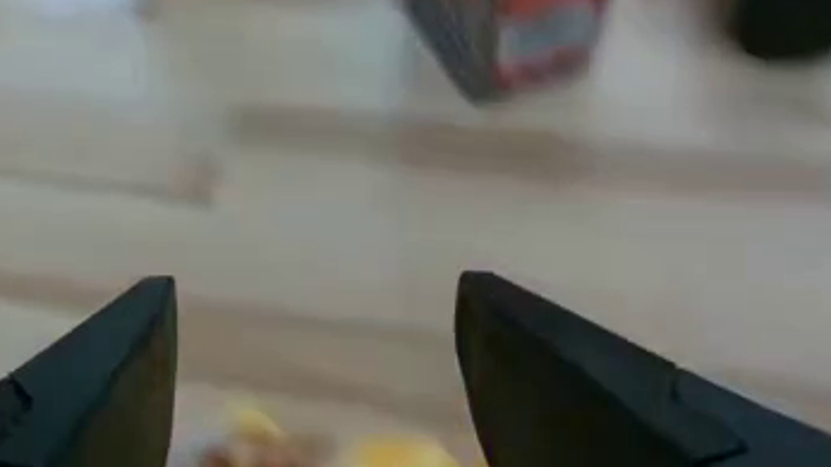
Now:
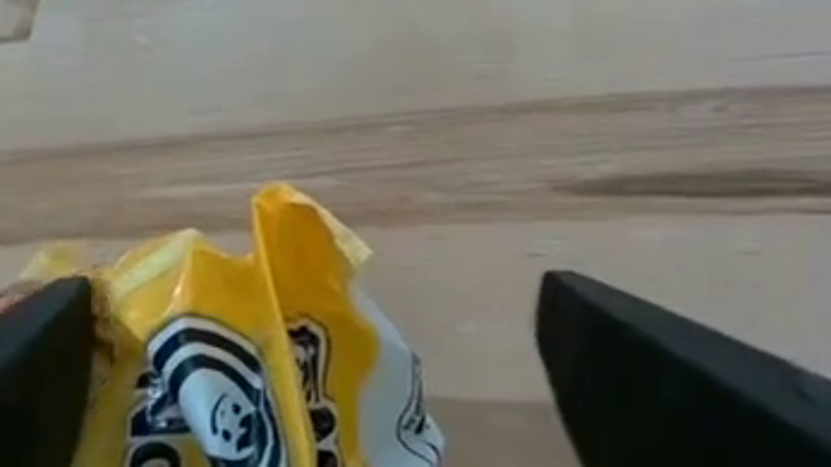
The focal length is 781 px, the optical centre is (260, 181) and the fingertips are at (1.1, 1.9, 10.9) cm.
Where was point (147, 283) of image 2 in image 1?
out of view
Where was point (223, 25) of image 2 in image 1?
[375, 235]
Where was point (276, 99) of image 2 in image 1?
[417, 309]
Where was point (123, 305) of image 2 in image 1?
out of view
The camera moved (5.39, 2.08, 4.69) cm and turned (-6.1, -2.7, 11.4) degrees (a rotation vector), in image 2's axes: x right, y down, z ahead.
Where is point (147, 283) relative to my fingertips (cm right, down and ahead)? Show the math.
Same point in image 1: out of view, so can't triangulate
Depth by eye ≈ 9.4 cm
Right of the camera = (x − centre x) × depth ÷ focal length = (147 − 260) × 9.4 ÷ 781 = -1.4 cm
Down from the camera = (y − centre y) × depth ÷ focal length = (283 − 181) × 9.4 ÷ 781 = 1.2 cm
Offset = (right, down, depth) − fingertips = (-1.4, 1.2, 9.4) − (1.1, 1.9, 10.9) = (-2.5, -0.7, -1.5) cm
Would closing now pinch that exact spot? maybe
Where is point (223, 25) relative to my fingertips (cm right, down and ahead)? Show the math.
Same point in image 1: (375, 235)
Lens distortion: small
Without the rotation = (375, 235) rotated by (6.1, 2.7, -11.4) degrees = (413, 125)
Parallax in x = 413 − 223 = 190 px
Pixels from centre = 413 − 260 = 153 px
Depth = (focal length × move right − pixels from centre × move ahead) ÷ parallax = (781 × 5.39 − 153 × 4.69) ÷ 190 = (4209.59 − 717.57) ÷ 190 = 3492.02 ÷ 190 = 18.4 cm
Right of the camera = (x − centre x) × depth ÷ focal length = (223 − 260) × 18.4 ÷ 781 = -0.9 cm
Down from the camera = (y − centre y) × depth ÷ focal length = (25 − 181) × 18.4 ÷ 781 = -3.7 cm
Offset = (right, down, depth) − fingertips = (-0.9, -3.7, 18.4) − (1.1, 1.9, 10.9) = (-2.0, -5.6, 7.5) cm
Would closing now pinch that exact spot? no
